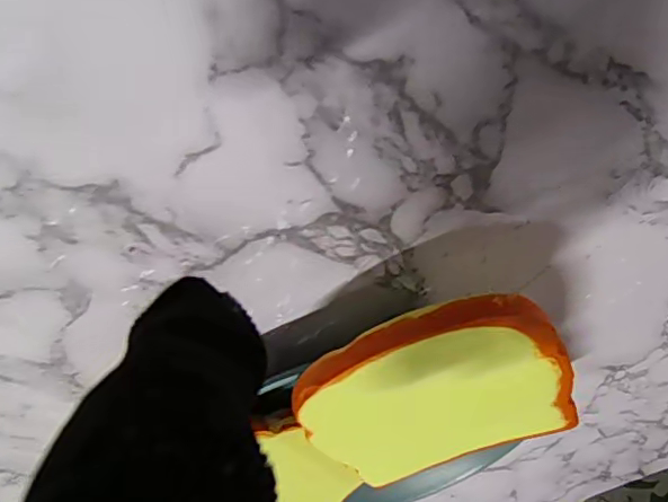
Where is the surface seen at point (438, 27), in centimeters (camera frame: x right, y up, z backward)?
(2.6, 5.3, -15.1)

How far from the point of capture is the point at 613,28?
0.518 ft

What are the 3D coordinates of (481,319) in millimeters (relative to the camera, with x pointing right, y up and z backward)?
(47, -22, -189)

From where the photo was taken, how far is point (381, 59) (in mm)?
155

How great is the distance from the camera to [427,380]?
0.697 feet

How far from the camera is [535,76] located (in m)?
0.165

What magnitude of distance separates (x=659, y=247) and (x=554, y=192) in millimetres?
73

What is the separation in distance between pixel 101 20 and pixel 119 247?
67 mm

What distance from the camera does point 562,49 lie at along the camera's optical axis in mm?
160

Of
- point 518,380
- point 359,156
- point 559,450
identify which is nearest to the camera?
point 359,156

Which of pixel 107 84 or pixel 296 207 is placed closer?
pixel 107 84

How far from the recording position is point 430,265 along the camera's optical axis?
21.9 cm

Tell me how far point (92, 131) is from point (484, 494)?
39.6 centimetres

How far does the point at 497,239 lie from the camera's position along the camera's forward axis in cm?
21.5

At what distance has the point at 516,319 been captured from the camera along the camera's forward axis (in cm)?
19.3

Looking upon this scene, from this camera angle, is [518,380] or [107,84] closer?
[107,84]

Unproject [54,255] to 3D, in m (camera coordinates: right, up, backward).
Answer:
(-0.075, -0.002, -0.185)

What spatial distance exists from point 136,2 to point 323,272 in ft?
0.326

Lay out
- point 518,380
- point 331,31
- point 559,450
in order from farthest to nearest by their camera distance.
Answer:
point 559,450
point 518,380
point 331,31

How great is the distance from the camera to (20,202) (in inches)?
6.66

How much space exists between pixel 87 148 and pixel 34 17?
0.106 ft

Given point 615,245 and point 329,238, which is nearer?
point 329,238
